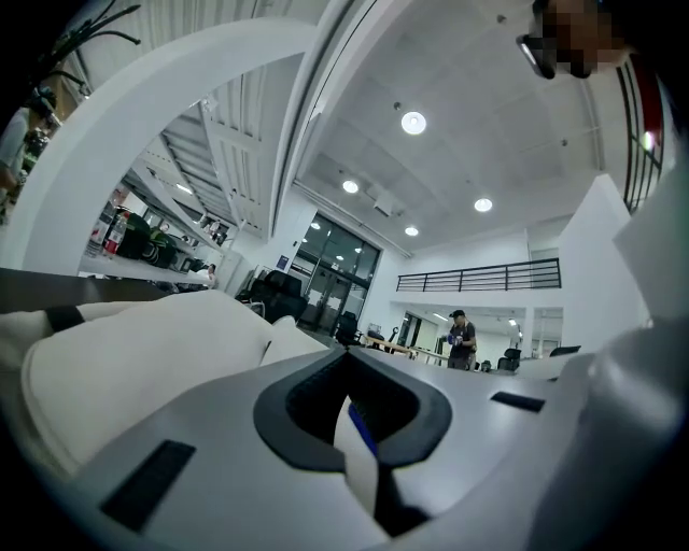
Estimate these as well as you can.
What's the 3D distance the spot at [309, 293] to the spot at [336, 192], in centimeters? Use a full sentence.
The direct distance between the spot at [309, 293] and the spot at [336, 192] works out to 417.2 cm.

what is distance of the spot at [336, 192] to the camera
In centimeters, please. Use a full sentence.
The spot at [336, 192] is at a depth of 623.4 cm.

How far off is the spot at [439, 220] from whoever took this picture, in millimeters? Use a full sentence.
The distance between the lens and the spot at [439, 220] is 5722 mm.

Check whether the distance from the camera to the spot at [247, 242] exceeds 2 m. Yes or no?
Yes

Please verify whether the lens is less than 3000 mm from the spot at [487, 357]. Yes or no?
No

